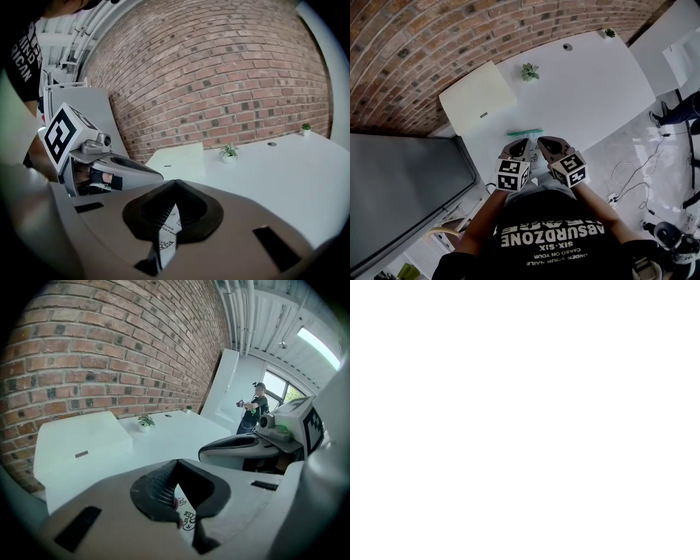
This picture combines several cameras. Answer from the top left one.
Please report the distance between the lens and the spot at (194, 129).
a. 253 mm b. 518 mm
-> b. 518 mm
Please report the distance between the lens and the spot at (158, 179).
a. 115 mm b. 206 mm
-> a. 115 mm
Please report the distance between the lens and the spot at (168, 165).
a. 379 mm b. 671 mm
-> a. 379 mm
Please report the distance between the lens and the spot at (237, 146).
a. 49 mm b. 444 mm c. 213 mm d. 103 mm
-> b. 444 mm
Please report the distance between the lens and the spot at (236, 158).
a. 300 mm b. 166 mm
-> a. 300 mm
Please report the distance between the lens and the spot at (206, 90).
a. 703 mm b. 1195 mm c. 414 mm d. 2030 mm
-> c. 414 mm
